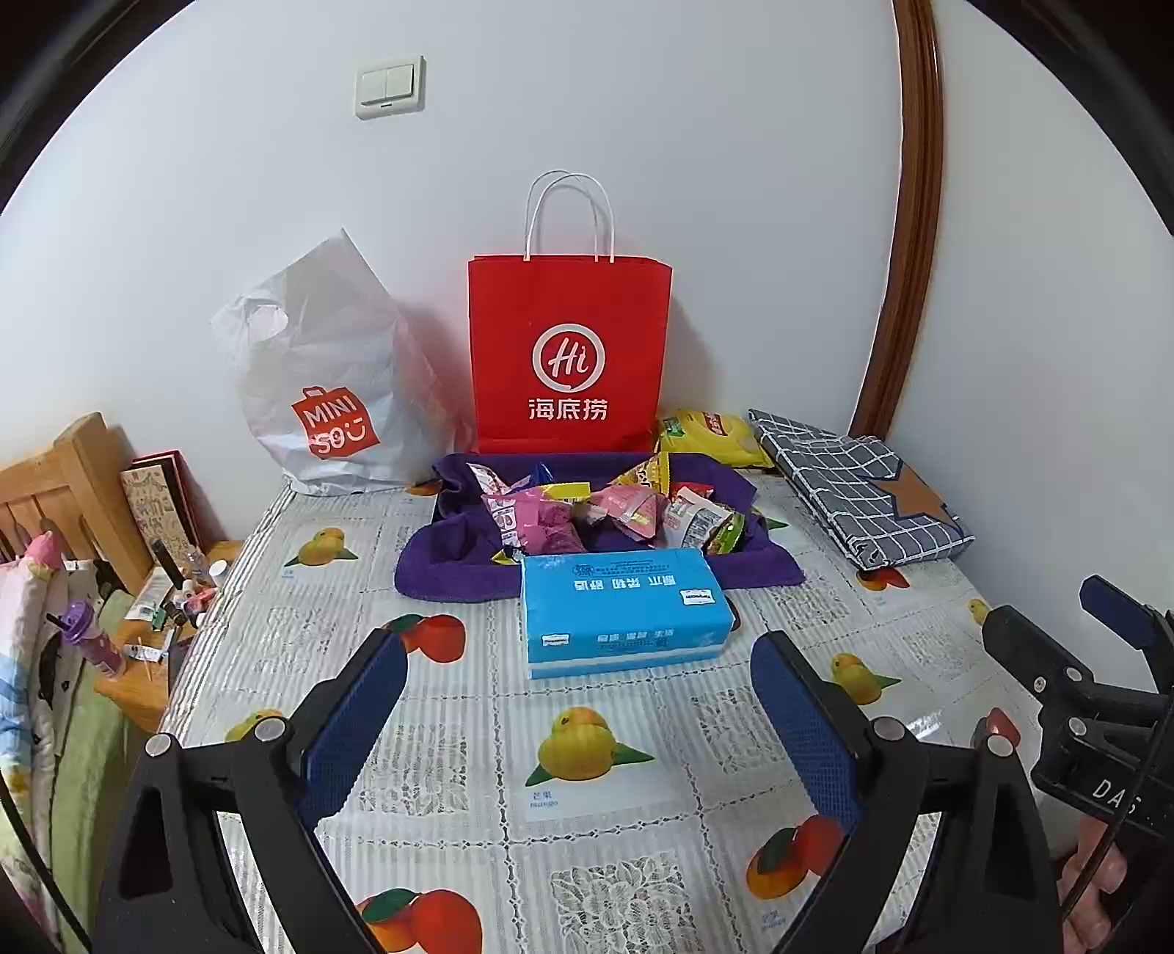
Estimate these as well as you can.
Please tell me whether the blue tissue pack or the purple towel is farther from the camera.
the purple towel

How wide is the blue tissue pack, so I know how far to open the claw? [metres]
approx. 0.092 m

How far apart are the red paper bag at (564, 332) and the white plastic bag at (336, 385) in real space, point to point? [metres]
approx. 0.261 m

